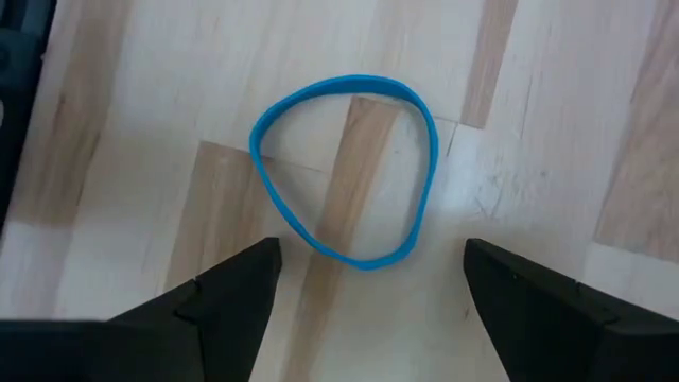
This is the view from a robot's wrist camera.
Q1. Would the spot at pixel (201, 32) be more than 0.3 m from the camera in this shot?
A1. no

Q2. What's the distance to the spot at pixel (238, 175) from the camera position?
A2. 0.107 m

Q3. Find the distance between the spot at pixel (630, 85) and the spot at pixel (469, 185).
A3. 0.059 m

